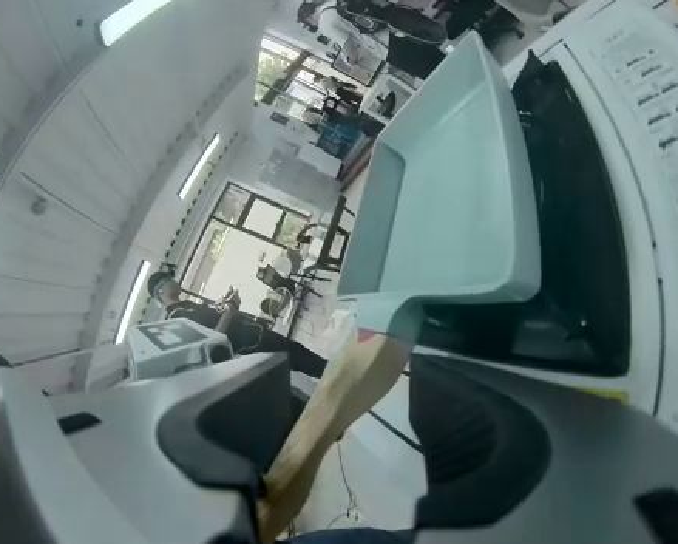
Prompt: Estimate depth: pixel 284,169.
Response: Looks like 4726 millimeters.

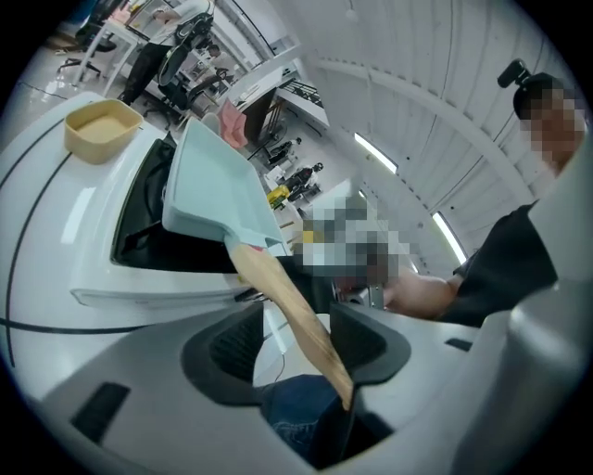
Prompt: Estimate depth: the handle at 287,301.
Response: Looks like 100 millimeters.

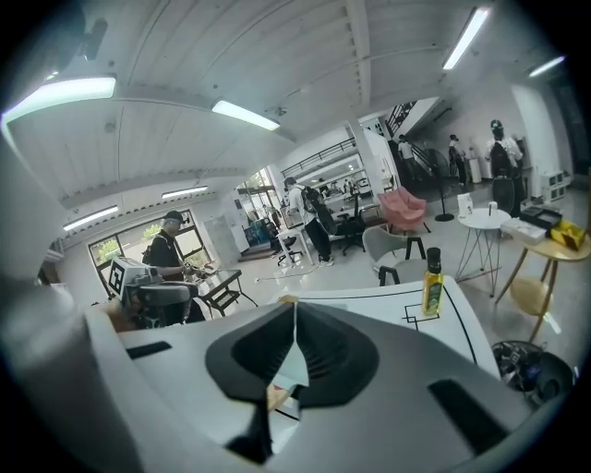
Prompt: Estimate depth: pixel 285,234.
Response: Looks like 2685 millimeters.

